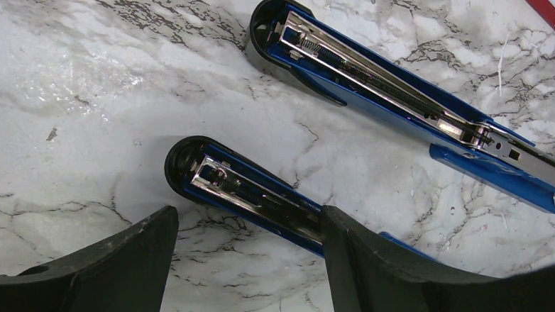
is the blue stapler at pixel (296, 49) left of the jaws
a. No
b. Yes
-> a.
If we only count the gripper's forward direction, how far is the blue stapler at pixel (296, 49) from the fingertips?
a. 13.2 cm
b. 4.2 cm
c. 7.4 cm
-> b.
